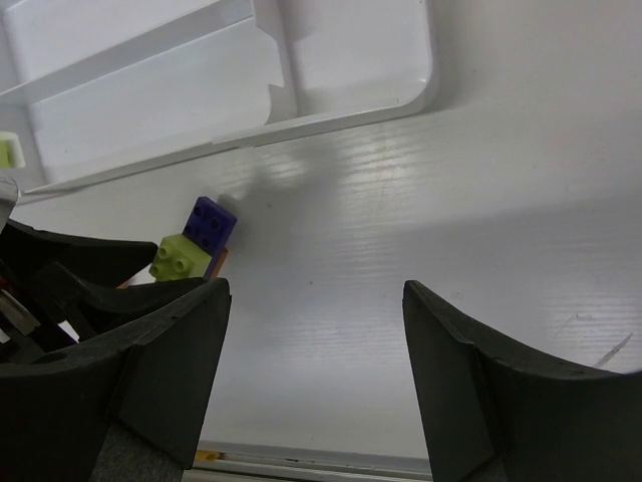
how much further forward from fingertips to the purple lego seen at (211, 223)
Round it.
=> 10 centimetres
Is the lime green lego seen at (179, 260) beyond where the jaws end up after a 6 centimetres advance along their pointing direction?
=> yes
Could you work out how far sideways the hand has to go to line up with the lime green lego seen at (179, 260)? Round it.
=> left 10 centimetres
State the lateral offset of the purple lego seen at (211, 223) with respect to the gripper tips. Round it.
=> left 8 centimetres
